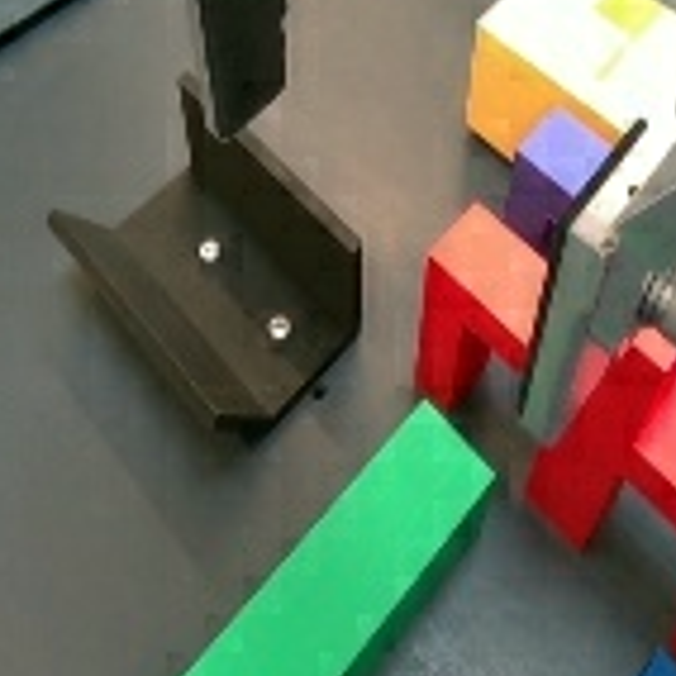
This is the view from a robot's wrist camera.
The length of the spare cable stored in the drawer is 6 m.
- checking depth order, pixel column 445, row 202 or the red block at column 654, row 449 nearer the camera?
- The red block at column 654, row 449
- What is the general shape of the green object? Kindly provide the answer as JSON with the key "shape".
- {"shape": "long rectangular block"}
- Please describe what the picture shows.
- The picture shows several colored blocks on a dark grey surface, alongside a dark angled holder fastened with two screws and parts of what appears to be a gripper.
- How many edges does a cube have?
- A cube has twelve edges.
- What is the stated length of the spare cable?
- 6 m
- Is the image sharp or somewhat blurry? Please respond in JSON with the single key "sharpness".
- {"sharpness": "somewhat blurry"}
